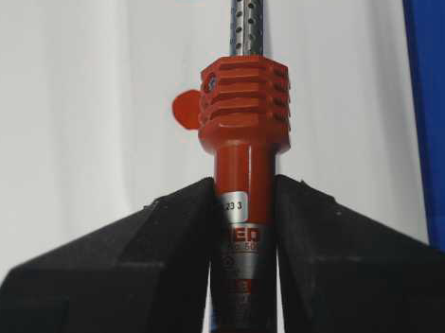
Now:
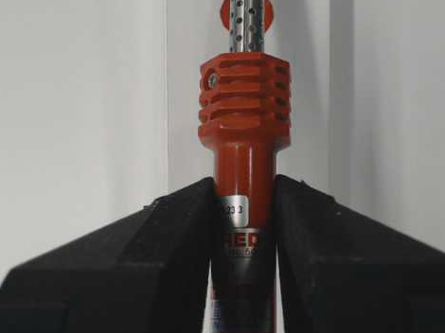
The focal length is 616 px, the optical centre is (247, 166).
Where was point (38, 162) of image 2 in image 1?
[34, 101]
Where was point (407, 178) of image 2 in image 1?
[320, 108]
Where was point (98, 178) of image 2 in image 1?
[81, 112]
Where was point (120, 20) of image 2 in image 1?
out of view
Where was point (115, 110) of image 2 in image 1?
[92, 61]
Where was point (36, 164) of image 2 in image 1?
[33, 102]
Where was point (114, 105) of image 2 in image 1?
[91, 57]
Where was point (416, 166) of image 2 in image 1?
[326, 99]
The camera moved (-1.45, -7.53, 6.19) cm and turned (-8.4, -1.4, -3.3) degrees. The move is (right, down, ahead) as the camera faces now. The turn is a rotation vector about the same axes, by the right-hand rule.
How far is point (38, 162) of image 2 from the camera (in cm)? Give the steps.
Same point in image 1: (34, 101)
Lens distortion: small
Corrected for the turn = (34, 101) rotated by (8.4, 1.4, 3.3) degrees = (52, -4)
Parallax in y = -4 - 162 = -166 px
Pixels from centre = -4 - 166 = -170 px
Depth = (focal length × move down - pixels from centre × move ahead) / parallax = (616 × (-7.53) - (-170) × 6.19) / (-166) = (-4638.48 - (-1052.3)) / (-166) = -3586.18 / (-166) = 21.6 cm
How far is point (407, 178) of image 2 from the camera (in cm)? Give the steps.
Same point in image 1: (320, 108)
Lens distortion: small
Corrected for the turn = (320, 108) rotated by (8.4, 1.4, 3.3) degrees = (343, 20)
Parallax in y = 20 - 178 = -158 px
Pixels from centre = 20 - 166 = -146 px
Depth = (focal length × move down - pixels from centre × move ahead) / parallax = (616 × (-7.53) - (-146) × 6.19) / (-158) = (-4638.48 - (-903.74)) / (-158) = -3734.74 / (-158) = 23.6 cm
